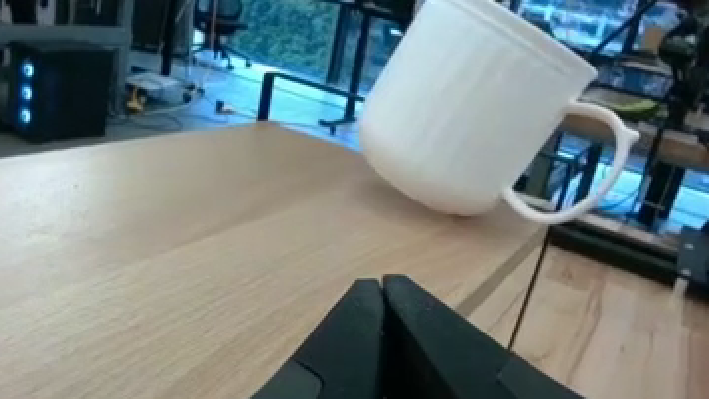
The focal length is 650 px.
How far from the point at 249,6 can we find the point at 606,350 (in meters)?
4.727

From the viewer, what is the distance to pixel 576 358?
530 millimetres

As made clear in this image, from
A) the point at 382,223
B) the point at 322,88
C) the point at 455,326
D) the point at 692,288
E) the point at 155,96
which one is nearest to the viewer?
the point at 455,326

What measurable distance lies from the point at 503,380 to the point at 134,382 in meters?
0.115

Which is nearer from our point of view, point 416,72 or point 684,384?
point 416,72

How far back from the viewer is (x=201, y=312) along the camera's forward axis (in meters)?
0.193

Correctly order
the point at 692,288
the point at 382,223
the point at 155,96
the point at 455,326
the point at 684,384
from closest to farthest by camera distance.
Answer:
the point at 455,326 < the point at 382,223 < the point at 684,384 < the point at 692,288 < the point at 155,96

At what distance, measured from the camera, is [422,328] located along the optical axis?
3.32 inches

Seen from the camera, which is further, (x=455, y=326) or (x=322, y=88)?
(x=322, y=88)

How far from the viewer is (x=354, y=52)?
15.379 feet

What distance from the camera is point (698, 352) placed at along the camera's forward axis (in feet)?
1.930

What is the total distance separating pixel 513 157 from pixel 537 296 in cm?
37.1

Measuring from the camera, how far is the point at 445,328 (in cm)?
8.4

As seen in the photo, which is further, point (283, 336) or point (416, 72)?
point (416, 72)

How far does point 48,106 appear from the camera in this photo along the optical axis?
2.954 m

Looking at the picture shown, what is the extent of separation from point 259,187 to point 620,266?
0.583m

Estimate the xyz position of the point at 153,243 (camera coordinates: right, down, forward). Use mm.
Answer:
(-72, 16, 227)

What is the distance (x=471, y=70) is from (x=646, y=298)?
50.9 cm

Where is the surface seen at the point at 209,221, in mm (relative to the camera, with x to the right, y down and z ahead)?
(-58, 9, 255)

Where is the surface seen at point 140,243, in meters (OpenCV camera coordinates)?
(-0.076, 0.016, 0.225)

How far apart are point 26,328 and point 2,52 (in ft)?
12.016

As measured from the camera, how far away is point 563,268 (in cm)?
72.2

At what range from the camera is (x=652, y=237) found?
850mm
